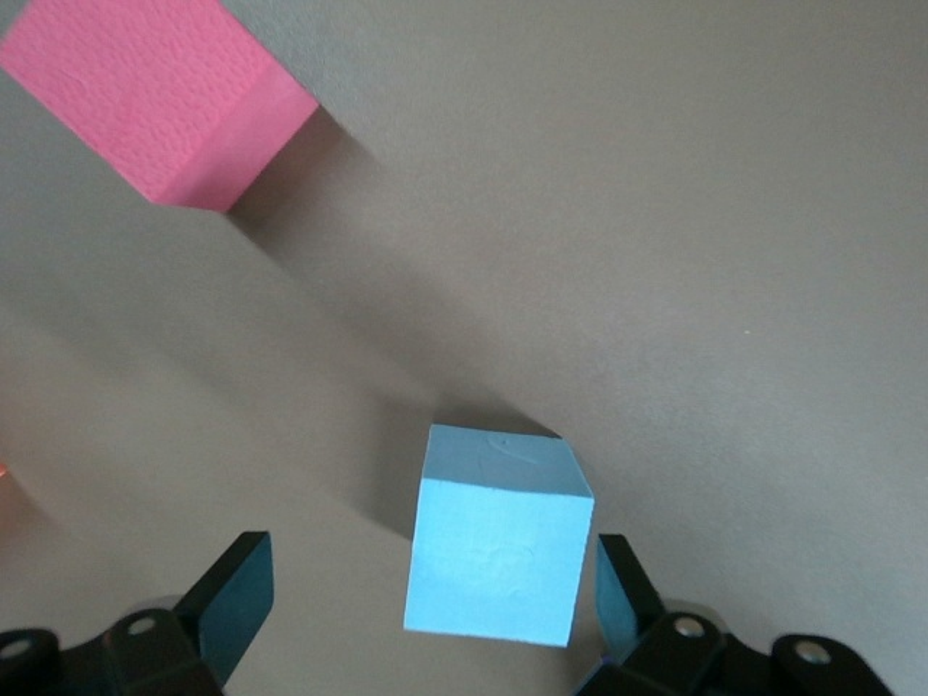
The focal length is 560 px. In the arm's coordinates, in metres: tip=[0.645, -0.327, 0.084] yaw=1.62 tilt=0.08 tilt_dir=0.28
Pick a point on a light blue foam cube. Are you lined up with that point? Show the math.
Light blue foam cube: at (499, 532)
Spot straight below the gripper: (437, 520)
Gap right in the picture ≈ 0.021 m
Gap up in the picture ≈ -0.005 m
Picture right, in the arm's axes = (cos(yaw), sin(yaw)) = (cos(1.62), sin(1.62)) = (-0.049, 0.999)
Picture up, in the arm's axes = (-sin(yaw), cos(yaw)) = (-0.999, -0.049)
Move = gap right * picture right + gap up * picture up = 0.021 * (-0.049, 0.999) + (-0.005) * (-0.999, -0.049) = (0.004, 0.021) m
Target = tip + move = (0.645, -0.327) + (0.004, 0.021) = (0.649, -0.306) m
Distance to move = sqrt(0.004^2 + 0.021^2) = 0.021 m
Lined up (within 0.02 m)? 0.021 >= 0.02, so no
